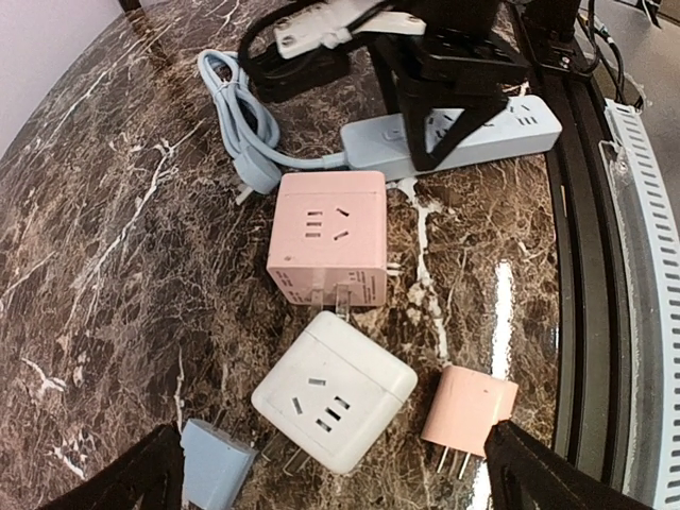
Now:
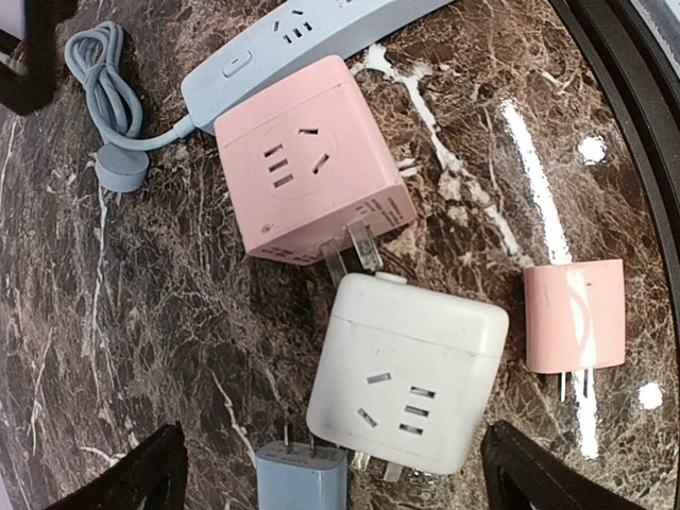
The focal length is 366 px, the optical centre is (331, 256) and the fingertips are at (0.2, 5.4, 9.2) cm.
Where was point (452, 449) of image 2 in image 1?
[345, 451]
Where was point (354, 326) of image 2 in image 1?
[316, 342]
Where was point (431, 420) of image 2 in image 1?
[340, 424]
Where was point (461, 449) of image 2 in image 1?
[351, 455]
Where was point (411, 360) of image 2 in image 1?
[343, 378]
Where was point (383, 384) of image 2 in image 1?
[318, 387]
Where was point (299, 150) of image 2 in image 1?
[331, 221]
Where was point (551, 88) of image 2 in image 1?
[520, 255]
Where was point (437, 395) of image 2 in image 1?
[350, 408]
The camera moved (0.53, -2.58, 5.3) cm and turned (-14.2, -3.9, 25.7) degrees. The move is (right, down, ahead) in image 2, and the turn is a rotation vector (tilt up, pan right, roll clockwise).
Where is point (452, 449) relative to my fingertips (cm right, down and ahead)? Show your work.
Match in image 1: (345, 451)
Lens distortion: noticeable, but triangulation still works here
Corrected for the turn = (345, 451) rotated by (14.2, 3.9, -25.7) degrees = (425, 322)
Parallax in y = 322 - 449 = -127 px
Pixels from centre = 322 - 256 = 66 px
Depth = (focal length · move down - pixels from centre · move ahead) / parallax = (366 · (-2.58) - 66 · 5.3) / (-127) = (-944.28 - 349.8) / (-127) = -1294.08 / (-127) = 10.2 cm
Right of the camera ≈ 3.9 cm
Down from the camera ≈ 6.2 cm
From the fingertips = (right, down, depth) - fingertips = (3.9, 6.2, 10.2) - (0.2, 5.4, 9.2) = (3.7, 0.8, 1.0) cm
If I closed now, would that point be between the fingertips? maybe
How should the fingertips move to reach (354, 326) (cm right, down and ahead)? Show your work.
Match in image 1: (316, 342)
Lens distortion: small
Corrected for the turn = (316, 342) rotated by (14.2, 3.9, -25.7) degrees = (358, 245)
Parallax in y = 245 - 326 = -81 px
Pixels from centre = 245 - 256 = -11 px
Depth = (focal length · move down - pixels from centre · move ahead) / parallax = (366 · (-2.58) - (-11) · 5.3) / (-81) = (-944.28 - (-58.3)) / (-81) = -885.98 / (-81) = 10.9 cm
Right of the camera = (x - centre x) · depth / focal length = (354 - 331) · 10.9 / 366 = 0.7 cm
Down from the camera = (y - centre y) · depth / focal length = (326 - 256) · 10.9 / 366 = 2.1 cm
From the fingertips = (right, down, depth) - fingertips = (0.7, 2.1, 10.9) - (0.2, 5.4, 9.2) = (0.5, -3.3, 1.7) cm
If I closed now, would that point be between the fingertips? no
